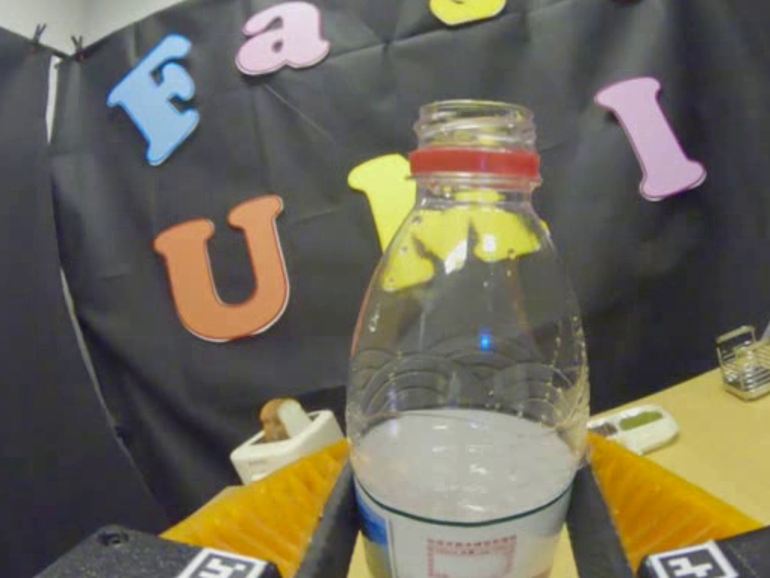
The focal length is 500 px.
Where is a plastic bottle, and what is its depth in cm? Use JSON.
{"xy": [468, 345], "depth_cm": 10.0}
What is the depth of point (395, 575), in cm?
10.1
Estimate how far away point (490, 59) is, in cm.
100.3
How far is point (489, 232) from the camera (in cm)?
10.5
